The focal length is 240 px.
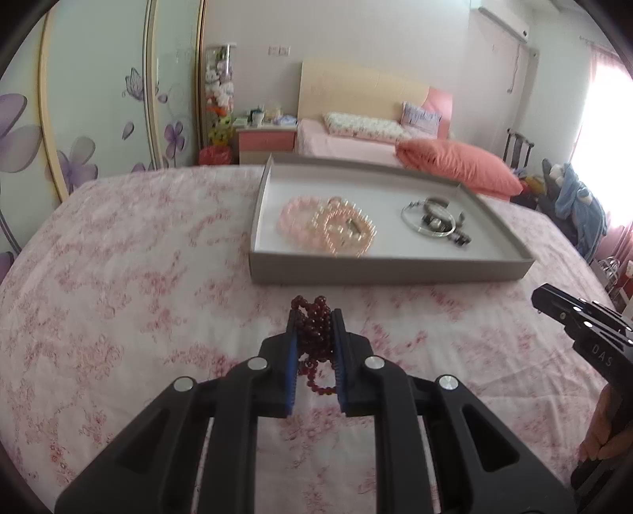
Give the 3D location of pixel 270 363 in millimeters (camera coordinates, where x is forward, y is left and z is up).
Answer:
(76, 15, -36)

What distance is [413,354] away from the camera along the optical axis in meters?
0.16

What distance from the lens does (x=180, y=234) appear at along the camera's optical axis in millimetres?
227

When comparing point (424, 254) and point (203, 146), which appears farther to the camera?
point (203, 146)

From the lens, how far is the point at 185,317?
0.524ft

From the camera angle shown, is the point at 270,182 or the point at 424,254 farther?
the point at 270,182

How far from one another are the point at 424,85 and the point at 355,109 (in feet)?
2.46

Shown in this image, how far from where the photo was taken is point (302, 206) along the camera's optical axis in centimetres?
26.6

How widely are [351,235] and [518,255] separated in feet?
0.78

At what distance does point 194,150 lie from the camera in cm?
178.0

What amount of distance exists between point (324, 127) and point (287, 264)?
1871 mm

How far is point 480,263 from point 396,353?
125 millimetres

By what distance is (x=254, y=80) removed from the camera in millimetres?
1621

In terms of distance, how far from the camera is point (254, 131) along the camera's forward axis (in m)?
1.64

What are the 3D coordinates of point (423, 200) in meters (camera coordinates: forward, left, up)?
(0.337, -0.164, 0.087)

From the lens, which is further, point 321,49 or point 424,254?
point 321,49

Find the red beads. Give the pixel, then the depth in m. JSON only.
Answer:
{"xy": [313, 336], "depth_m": 0.106}

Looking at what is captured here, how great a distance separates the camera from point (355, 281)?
0.20 m
